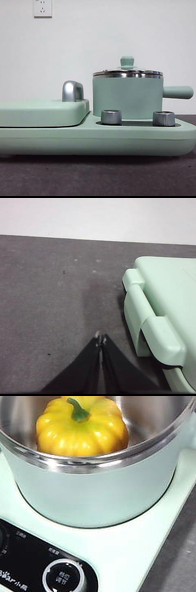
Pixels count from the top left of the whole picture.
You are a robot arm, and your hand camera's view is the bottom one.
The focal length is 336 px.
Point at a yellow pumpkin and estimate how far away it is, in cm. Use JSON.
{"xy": [81, 423], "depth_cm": 27.9}
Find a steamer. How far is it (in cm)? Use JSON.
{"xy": [104, 484], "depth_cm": 23.4}
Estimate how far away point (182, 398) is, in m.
0.242
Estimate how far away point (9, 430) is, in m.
0.264
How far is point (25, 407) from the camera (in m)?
0.285
